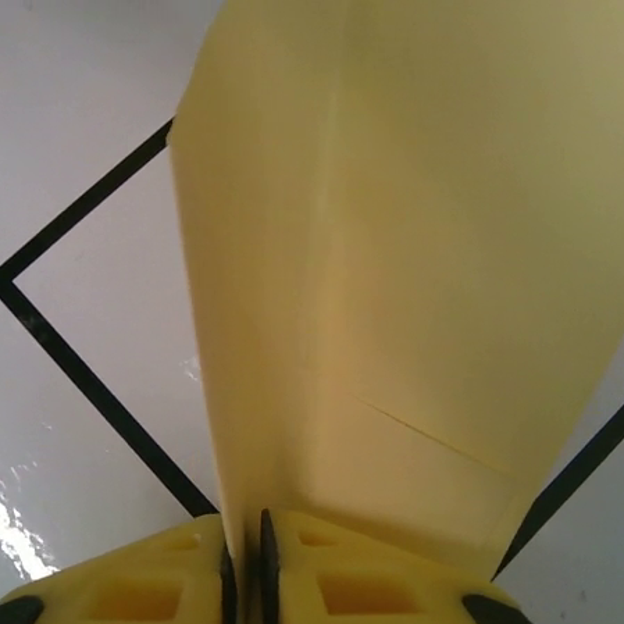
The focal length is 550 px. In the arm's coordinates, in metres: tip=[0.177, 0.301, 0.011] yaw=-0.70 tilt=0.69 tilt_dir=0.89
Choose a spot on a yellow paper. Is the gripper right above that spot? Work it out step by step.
Yellow paper: pixel (431, 200)
Going straight down, the gripper lands at: (250, 542)
Gap right in the image ≈ 0.034 m
Gap up in the image ≈ 0.059 m
Image right, in the arm's axes = (cos(yaw), sin(yaw)) = (cos(-0.70), sin(-0.70)) = (0.765, -0.644)
Image up, in the arm's axes = (-sin(yaw), cos(yaw)) = (0.644, 0.765)
Move = gap right * image right + gap up * image up = 0.034 * (0.765, -0.644) + 0.059 * (0.644, 0.765) = (0.064, 0.023) m
Goal = tip + move = (0.177, 0.301) + (0.064, 0.023) = (0.241, 0.324) m
Length of the move = sqrt(0.064^2 + 0.023^2) = 0.068 m
Lined up (within 0.02 m)? 0.068 >= 0.02, so no
